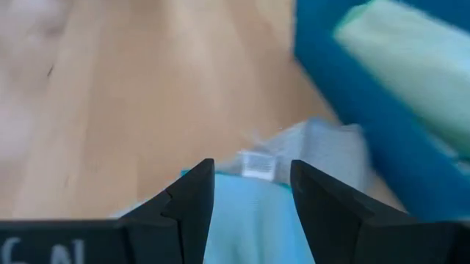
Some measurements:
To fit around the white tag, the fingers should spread 2.7 centimeters.
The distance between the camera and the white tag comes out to 19.3 centimeters.
